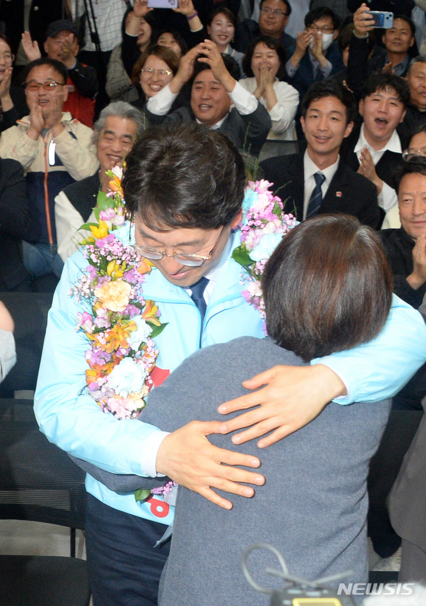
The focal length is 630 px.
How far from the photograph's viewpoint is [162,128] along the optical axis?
53.2 inches

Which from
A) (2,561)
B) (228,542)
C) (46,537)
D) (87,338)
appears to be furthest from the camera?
(46,537)

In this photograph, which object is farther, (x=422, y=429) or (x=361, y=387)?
(x=422, y=429)

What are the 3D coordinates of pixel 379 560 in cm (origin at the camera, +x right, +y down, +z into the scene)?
(65, 100, 246)

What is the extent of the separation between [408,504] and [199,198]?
912 mm

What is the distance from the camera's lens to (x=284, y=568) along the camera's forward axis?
2.02 feet

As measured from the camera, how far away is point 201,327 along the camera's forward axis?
145cm

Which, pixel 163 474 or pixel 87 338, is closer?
pixel 163 474

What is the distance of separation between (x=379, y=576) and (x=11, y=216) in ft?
7.82

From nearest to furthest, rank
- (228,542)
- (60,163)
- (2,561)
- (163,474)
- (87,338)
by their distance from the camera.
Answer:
(228,542) → (163,474) → (87,338) → (2,561) → (60,163)

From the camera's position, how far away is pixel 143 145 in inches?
51.9

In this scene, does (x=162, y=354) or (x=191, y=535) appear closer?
(x=191, y=535)

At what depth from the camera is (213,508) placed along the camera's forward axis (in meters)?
1.01

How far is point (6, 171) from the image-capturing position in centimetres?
328

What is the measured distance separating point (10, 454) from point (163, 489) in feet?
2.40

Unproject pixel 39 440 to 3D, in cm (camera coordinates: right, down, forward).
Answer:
(-52, 41, 191)

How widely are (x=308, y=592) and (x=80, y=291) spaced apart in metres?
0.93

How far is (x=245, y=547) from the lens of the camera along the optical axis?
0.97 meters

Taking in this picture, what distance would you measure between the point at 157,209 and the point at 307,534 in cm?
68

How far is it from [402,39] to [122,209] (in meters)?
4.36

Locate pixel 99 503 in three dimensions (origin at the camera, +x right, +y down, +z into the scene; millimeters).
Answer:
(-264, 468, 1477)

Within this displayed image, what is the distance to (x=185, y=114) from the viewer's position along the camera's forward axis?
3850mm

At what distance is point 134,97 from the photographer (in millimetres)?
4793
